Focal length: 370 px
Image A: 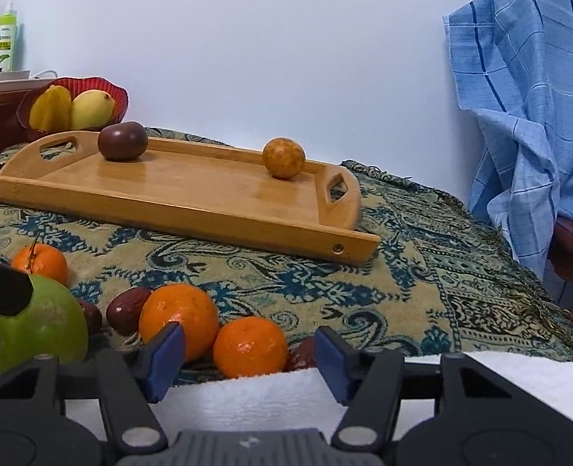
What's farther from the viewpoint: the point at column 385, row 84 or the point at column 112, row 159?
the point at column 385, row 84
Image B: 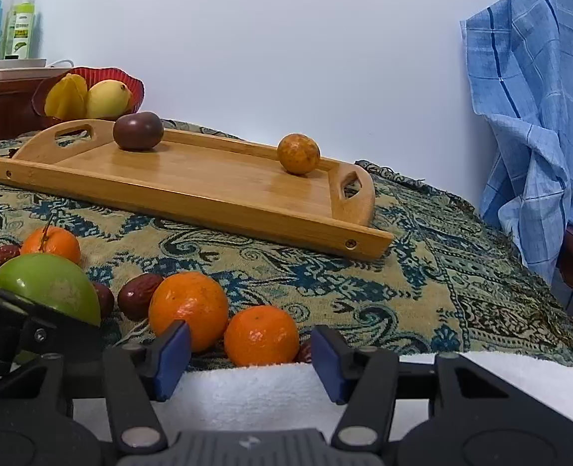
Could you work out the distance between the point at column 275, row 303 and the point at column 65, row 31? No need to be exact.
94 centimetres
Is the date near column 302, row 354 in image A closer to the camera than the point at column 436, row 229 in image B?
yes
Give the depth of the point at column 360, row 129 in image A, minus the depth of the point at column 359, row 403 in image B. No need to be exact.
70 centimetres
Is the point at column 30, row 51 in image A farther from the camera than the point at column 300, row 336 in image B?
yes
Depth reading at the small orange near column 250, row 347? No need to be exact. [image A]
17 centimetres
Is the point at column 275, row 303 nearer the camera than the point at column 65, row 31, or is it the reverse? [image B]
the point at column 275, row 303
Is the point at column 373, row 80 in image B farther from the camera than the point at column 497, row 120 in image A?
yes
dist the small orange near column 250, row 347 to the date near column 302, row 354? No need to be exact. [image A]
3 centimetres
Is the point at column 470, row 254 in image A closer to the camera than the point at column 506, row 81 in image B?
yes
